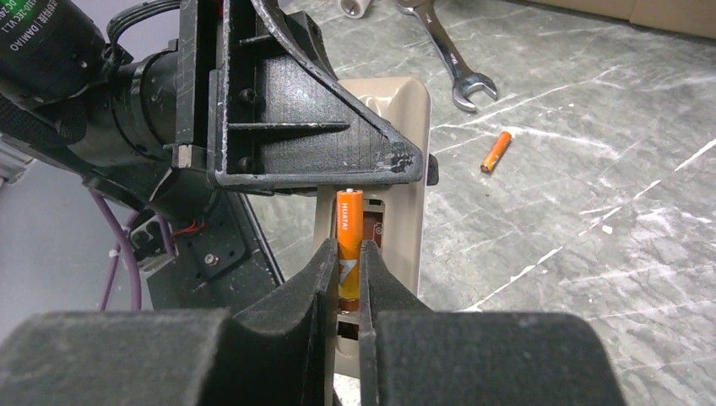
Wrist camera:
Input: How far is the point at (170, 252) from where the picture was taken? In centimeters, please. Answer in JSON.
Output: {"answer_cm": 39.0}
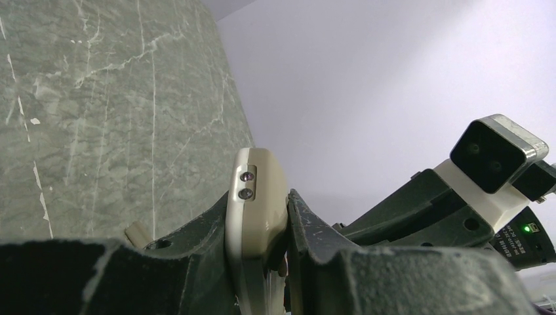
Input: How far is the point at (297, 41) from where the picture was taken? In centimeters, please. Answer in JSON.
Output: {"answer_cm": 82.8}
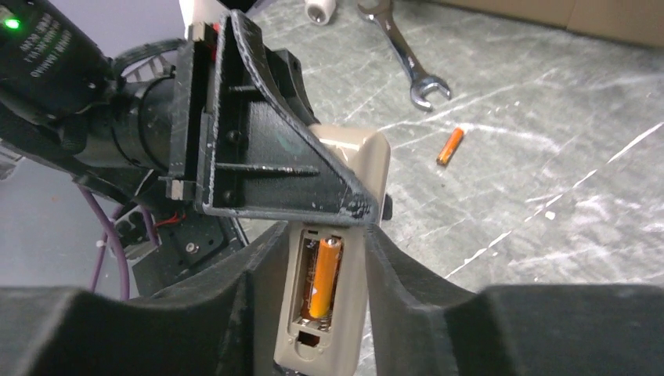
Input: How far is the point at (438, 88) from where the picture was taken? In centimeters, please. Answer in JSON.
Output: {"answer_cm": 39.2}
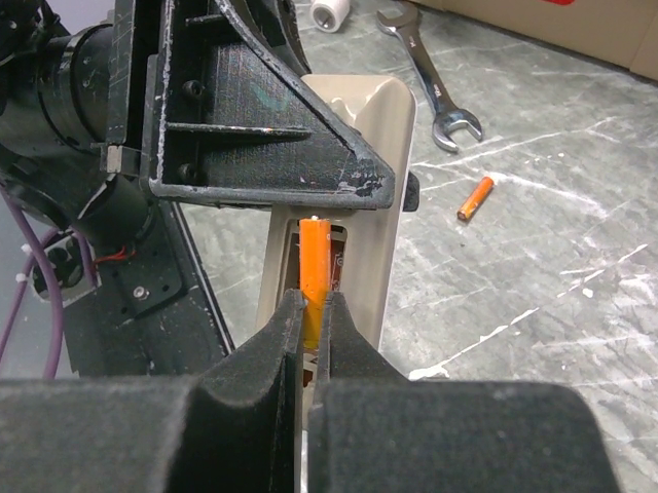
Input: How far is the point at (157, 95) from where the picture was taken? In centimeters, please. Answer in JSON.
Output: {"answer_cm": 15.3}
